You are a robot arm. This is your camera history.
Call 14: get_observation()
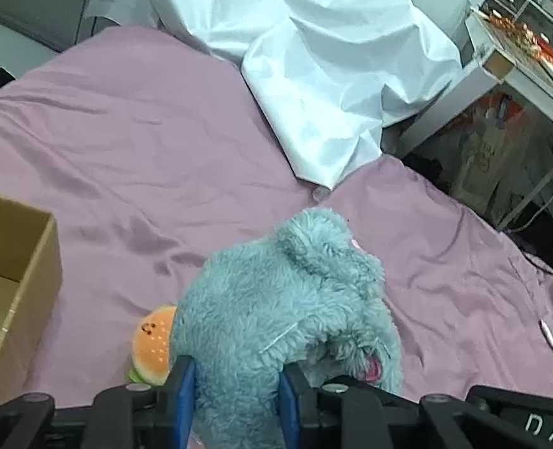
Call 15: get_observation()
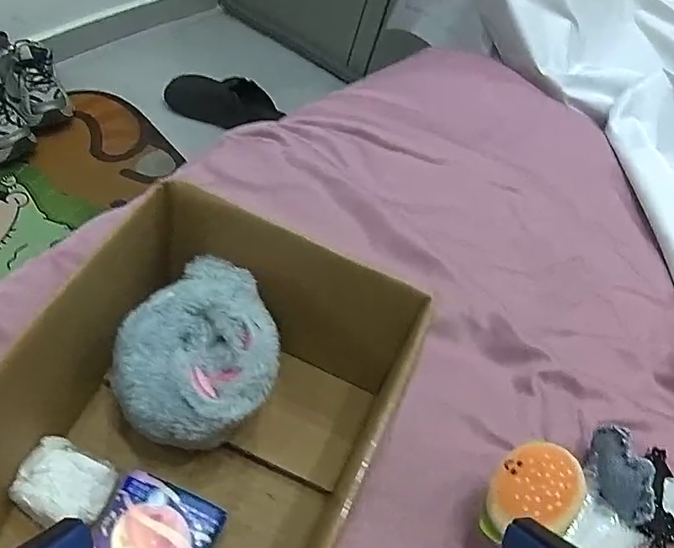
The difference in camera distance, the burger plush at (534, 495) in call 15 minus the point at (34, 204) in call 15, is -27.1 inches.
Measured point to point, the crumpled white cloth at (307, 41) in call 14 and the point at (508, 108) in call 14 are 18.3 inches apart.
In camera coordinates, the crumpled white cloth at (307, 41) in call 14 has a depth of 28.0 inches.
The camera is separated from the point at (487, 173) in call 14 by 36.6 inches.
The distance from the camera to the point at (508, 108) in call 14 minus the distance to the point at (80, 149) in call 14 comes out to 17.5 inches.
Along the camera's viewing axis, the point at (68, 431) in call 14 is 3.2 inches out.
